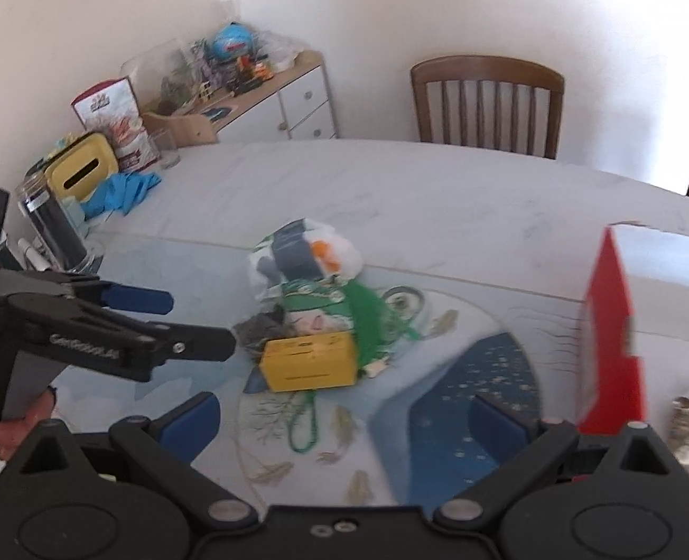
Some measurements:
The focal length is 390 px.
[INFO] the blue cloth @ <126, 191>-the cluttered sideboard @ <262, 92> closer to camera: blue cloth
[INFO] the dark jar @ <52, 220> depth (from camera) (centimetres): 47.4
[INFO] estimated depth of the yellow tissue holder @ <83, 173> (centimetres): 68.8
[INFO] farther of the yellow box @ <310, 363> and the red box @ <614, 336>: yellow box
